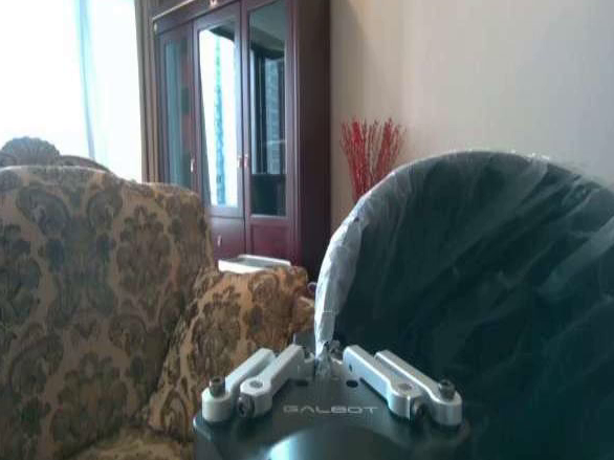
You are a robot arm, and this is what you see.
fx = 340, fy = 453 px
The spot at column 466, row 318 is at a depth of 0.25 m.
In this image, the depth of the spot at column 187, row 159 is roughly 2.89 m.
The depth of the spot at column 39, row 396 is 0.80 m.
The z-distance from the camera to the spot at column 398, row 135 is 2.25 m.
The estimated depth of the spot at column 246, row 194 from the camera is 2.47 m.
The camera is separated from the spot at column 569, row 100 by 1.75 m.
